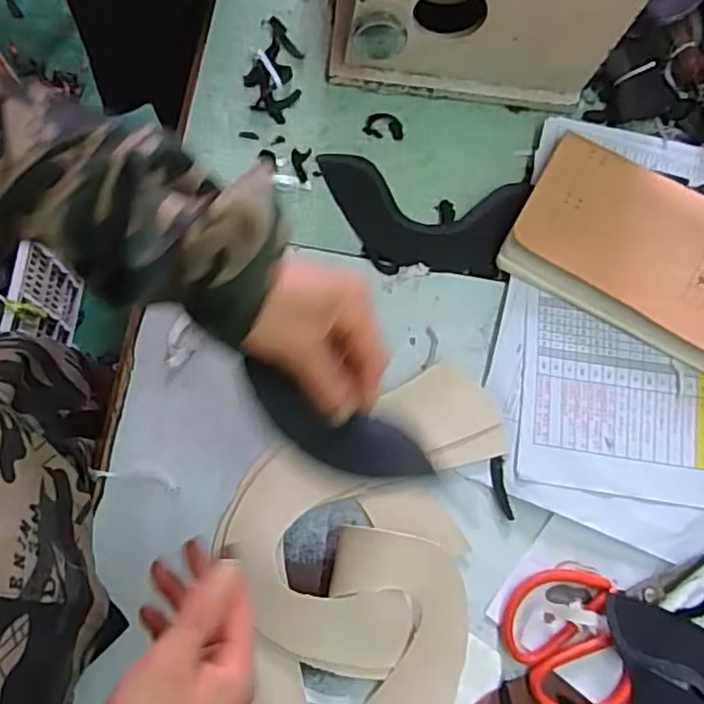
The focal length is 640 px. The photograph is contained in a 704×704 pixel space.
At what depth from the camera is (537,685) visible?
50.1cm

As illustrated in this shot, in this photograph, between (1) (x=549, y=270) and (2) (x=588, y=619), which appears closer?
(2) (x=588, y=619)

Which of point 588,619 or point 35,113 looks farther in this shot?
point 588,619

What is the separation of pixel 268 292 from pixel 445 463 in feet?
0.857

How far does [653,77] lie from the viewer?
61.0 centimetres

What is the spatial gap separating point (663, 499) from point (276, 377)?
13.72 inches

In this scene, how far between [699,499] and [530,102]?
375mm

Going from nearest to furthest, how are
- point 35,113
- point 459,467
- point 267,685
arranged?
point 35,113 < point 267,685 < point 459,467

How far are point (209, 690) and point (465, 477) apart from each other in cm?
27.7

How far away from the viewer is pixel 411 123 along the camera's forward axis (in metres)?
0.606

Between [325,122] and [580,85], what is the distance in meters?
0.232

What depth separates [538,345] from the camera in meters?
0.554

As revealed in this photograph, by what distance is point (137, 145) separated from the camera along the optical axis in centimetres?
33.4

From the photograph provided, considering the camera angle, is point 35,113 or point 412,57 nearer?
point 35,113

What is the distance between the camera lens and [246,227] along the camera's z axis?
33.1 cm

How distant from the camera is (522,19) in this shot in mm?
538

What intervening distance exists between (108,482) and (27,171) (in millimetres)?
269

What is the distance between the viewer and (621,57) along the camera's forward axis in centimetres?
60.9

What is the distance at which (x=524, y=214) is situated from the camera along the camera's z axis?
0.562 m

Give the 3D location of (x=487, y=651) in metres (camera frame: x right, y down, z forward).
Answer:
(0.100, 0.227, 0.505)

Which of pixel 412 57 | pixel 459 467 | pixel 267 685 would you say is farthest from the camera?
pixel 412 57

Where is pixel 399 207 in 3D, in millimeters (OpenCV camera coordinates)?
(40, -132, 589)

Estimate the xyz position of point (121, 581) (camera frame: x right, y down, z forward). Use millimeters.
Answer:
(-177, 174, 476)
